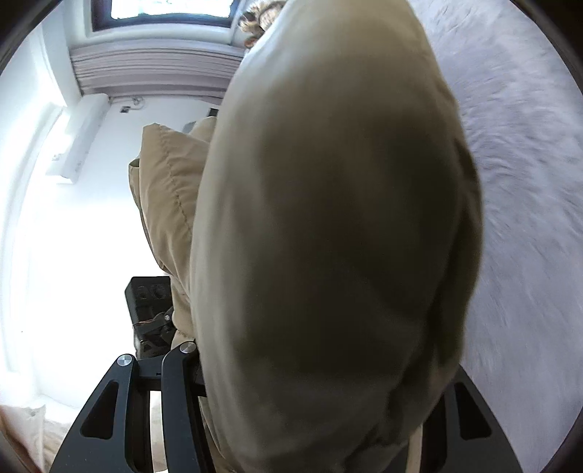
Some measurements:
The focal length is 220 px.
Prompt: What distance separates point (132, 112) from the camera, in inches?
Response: about 55.6in

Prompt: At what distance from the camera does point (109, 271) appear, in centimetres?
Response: about 130.9cm

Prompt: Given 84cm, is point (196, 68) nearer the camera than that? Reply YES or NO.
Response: NO

